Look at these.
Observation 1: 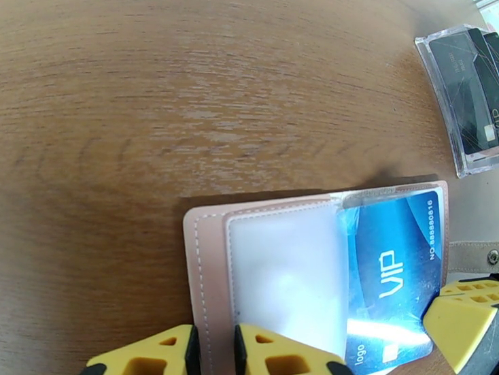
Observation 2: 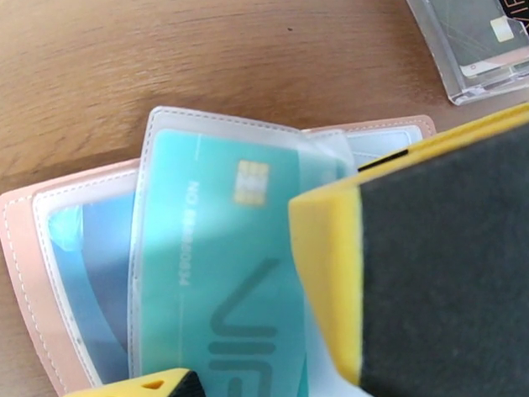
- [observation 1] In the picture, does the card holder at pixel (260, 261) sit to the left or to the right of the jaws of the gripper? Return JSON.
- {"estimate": "right"}
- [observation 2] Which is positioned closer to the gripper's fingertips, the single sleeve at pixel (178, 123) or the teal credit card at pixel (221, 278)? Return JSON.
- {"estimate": "teal credit card"}
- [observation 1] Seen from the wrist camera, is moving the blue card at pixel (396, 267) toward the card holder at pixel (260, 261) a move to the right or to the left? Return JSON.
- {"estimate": "left"}
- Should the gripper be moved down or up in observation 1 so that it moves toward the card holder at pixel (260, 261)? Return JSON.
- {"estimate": "up"}
